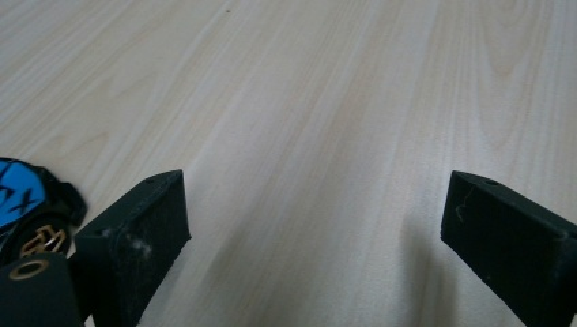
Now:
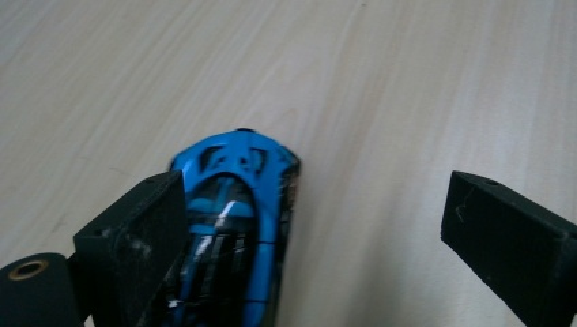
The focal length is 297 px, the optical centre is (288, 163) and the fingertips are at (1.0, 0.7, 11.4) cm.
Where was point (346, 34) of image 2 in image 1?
[197, 42]
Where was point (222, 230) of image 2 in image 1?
out of view
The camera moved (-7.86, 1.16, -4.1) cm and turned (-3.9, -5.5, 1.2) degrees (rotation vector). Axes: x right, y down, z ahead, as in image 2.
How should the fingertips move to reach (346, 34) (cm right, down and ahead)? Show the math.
In image 1: (197, 42)
Lens distortion: small
With the camera's turn undone = (197, 42) rotated by (3.9, 5.5, -1.2) degrees = (222, 23)
Disparity in x = 222 - 346 = -124 px
Pixels from centre = 222 - 288 = -66 px
Depth = (focal length * move right - pixels from centre * move ahead) / disparity = (297 * (-7.86) - (-66) * (-4.1)) / (-124) = (-2334.42 - 270.6) / (-124) = -2605.02 / (-124) = 21.0 cm
Right of the camera = (x - centre x) * depth / focal length = (346 - 288) * 21.0 / 297 = 4.1 cm
Down from the camera = (y - centre y) * depth / focal length = (34 - 163) * 21.0 / 297 = -9.1 cm
Offset = (right, down, depth) - fingertips = (4.1, -9.1, 21.0) - (1.0, 0.7, 11.4) = (3.1, -9.8, 9.6) cm
Between the fingers? no
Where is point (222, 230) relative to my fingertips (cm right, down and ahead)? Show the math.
In image 1: out of view, so can't triangulate
Depth ~ 13.1 cm
Right of the camera = (x - centre x) * depth / focal length = (222 - 288) * 13.1 / 297 = -2.9 cm
Down from the camera = (y - centre y) * depth / focal length = (230 - 163) * 13.1 / 297 = 3.0 cm
Offset = (right, down, depth) - fingertips = (-2.9, 3.0, 13.1) - (1.0, 0.7, 11.4) = (-3.9, 2.3, 1.7) cm
Between the fingers? no
